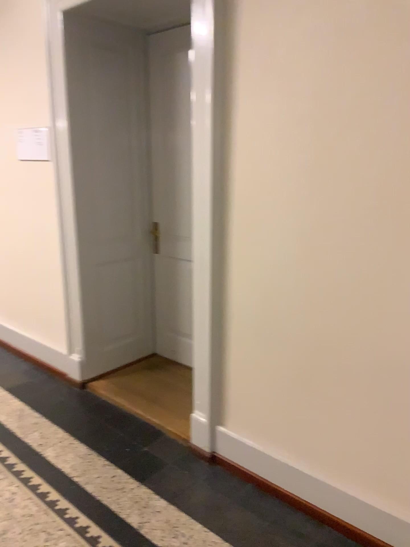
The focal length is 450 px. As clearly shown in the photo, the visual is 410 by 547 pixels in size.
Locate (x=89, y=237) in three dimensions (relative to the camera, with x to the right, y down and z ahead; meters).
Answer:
(-0.76, -0.20, 3.00)

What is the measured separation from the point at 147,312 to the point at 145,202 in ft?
2.70

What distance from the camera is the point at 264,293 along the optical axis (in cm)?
200

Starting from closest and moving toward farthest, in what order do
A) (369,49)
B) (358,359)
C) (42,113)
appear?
(369,49)
(358,359)
(42,113)

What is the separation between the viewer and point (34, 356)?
3.47m

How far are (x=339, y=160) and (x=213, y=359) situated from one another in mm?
1110

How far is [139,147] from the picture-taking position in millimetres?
3199

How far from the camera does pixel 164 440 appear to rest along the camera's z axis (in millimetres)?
2500

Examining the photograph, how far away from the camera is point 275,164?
187 cm

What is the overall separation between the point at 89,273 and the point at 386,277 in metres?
1.99

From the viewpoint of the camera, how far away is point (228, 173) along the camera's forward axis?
6.56 feet

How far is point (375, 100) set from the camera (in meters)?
1.57

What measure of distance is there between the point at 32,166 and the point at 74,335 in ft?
4.12

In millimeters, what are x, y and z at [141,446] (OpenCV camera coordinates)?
(-341, 965, 2449)

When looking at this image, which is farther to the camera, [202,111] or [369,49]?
[202,111]

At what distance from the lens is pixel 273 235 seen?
6.33 feet

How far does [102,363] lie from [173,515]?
1454 millimetres

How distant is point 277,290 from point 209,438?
3.01ft

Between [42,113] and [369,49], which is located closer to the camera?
[369,49]

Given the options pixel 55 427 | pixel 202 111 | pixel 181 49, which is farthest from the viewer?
pixel 181 49

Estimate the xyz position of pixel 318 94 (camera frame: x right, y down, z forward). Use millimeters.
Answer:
(428, -651, 1705)

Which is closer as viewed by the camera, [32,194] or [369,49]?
[369,49]

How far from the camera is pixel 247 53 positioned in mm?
1897
